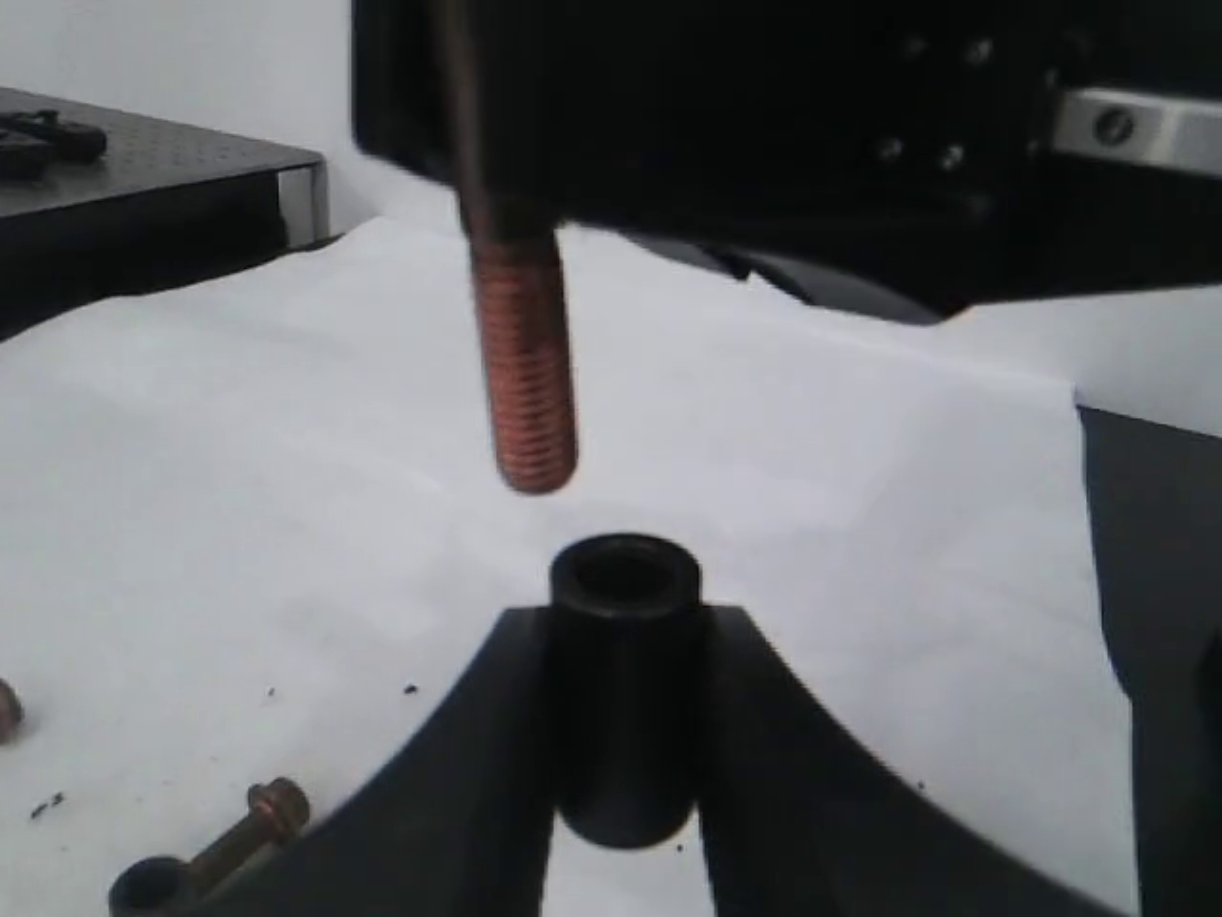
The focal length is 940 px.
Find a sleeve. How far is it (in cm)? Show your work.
Location: (627, 738)
Edges: (617, 849), (632, 534)
Apparent size = √((632 − 617)² + (849 − 534)²) = 315 px
True size ≈ 3.6 cm
Depth = focal length × true size ÷ apparent size = 940 × 3.6 ÷ 315 = 10.7 cm
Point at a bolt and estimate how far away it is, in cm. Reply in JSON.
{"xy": [520, 363], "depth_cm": 9.3}
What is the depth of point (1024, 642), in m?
0.40
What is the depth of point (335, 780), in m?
0.29
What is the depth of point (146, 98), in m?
0.91
